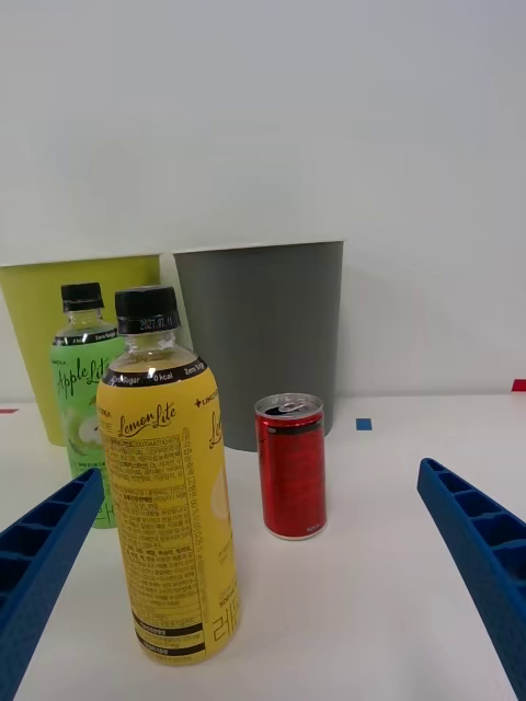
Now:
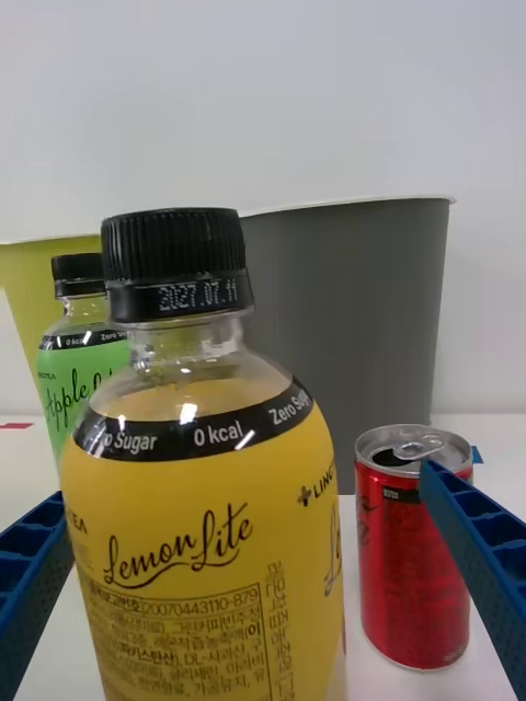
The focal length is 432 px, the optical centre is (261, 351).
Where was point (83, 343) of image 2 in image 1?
[82, 341]
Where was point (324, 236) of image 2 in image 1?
[247, 267]
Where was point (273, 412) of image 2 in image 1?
[185, 369]
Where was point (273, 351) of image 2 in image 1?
[214, 347]
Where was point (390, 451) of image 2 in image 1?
[277, 408]
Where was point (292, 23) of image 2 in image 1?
[233, 94]
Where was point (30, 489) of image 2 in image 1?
[25, 456]
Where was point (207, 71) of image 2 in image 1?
[167, 125]
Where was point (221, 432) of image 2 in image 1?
[164, 376]
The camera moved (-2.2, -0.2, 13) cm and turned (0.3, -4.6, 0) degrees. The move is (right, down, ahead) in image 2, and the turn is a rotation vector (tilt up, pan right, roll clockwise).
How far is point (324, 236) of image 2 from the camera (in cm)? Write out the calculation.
In image 1: (247, 267)
Lens distortion: small
With the camera's turn undone = (247, 267) rotated by (-0.3, 4.6, 0) degrees = (282, 269)
Parallax in x = 282 - 324 = -42 px
Pixels from centre = 282 - 261 = 21 px
Depth = (focal length × move right - pixels from centre × move ahead) / parallax = (432 × (-2.2) - 21 × 13) / (-42) = (-950.4 - 273) / (-42) = -1223.4 / (-42) = 29.1 cm
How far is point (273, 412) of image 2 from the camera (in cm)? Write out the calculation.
In image 1: (185, 369)
Lens distortion: small
With the camera's turn undone = (185, 369) rotated by (-0.3, 4.6, 0) degrees = (220, 371)
Parallax in x = 220 - 273 = -53 px
Pixels from centre = 220 - 261 = -41 px
Depth = (focal length × move right - pixels from centre × move ahead) / parallax = (432 × (-2.2) - (-41) × 13) / (-53) = (-950.4 - (-533)) / (-53) = -417.4 / (-53) = 7.9 cm
